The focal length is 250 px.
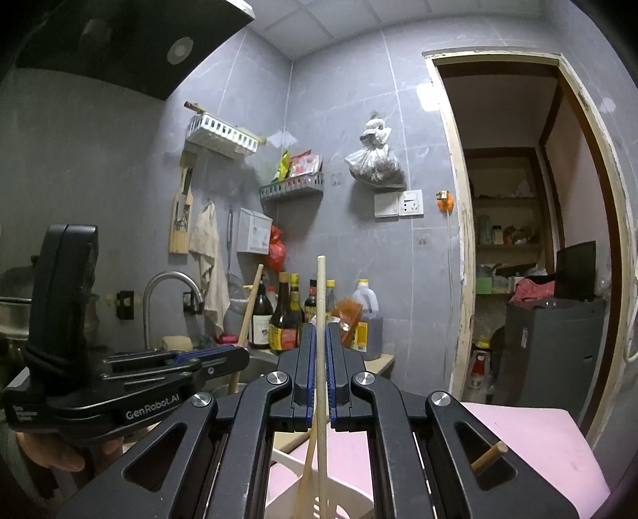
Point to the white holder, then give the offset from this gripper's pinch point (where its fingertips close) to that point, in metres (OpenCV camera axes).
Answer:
(284, 459), offset (-0.026, 0.115, 0.019)

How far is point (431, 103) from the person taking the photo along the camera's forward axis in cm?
70.5

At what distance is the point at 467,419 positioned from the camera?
53 mm

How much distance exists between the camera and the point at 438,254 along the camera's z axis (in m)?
0.701

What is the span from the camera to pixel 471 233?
65.8 centimetres

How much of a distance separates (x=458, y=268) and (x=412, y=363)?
1.108ft

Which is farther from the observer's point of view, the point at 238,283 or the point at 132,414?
the point at 238,283

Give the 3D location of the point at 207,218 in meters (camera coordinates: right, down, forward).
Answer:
(-0.360, -0.161, 0.751)

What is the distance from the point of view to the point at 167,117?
1.963 ft

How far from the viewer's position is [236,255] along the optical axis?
88.2cm

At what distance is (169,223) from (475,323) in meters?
2.056

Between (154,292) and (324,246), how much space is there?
0.620m

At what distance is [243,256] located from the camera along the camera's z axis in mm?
910

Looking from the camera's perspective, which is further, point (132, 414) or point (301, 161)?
point (301, 161)

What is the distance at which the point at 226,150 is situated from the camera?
30.45 inches

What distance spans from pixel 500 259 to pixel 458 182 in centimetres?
133.6

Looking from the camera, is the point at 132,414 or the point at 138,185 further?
the point at 138,185

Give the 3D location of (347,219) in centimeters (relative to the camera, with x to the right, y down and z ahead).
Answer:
(11.5, -17.0, 87.9)
